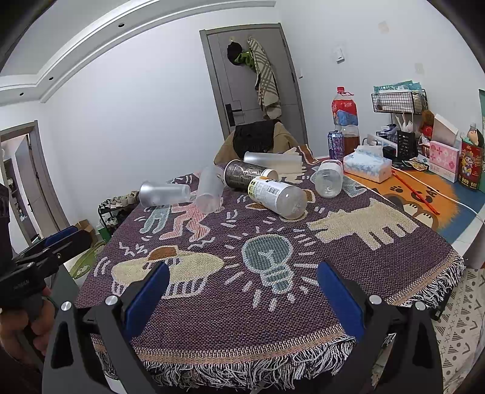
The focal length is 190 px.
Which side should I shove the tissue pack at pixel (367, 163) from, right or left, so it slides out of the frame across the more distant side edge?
right
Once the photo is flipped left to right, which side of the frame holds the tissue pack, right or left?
left
